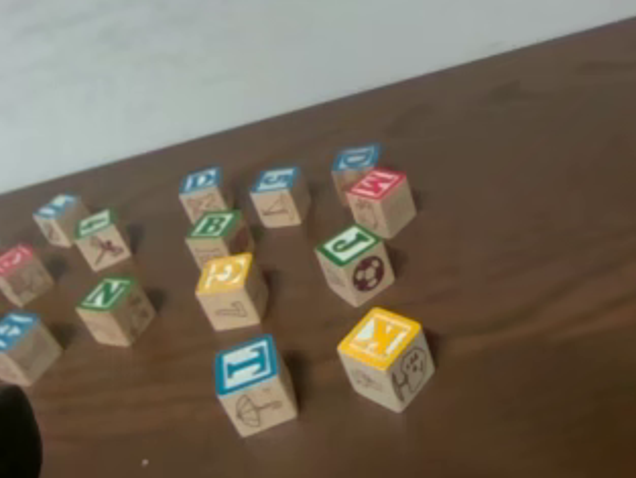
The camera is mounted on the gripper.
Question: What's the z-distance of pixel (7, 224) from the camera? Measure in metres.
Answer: Looks like 0.619 metres.

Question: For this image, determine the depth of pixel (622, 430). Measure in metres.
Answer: About 0.267 metres from the camera.

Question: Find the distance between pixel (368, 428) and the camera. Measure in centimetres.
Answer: I'd estimate 30.9 centimetres.

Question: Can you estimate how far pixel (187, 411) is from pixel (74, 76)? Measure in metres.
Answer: 0.384 metres

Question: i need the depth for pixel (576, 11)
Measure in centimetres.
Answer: I'd estimate 56.8 centimetres.

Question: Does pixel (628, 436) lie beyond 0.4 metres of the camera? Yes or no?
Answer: no

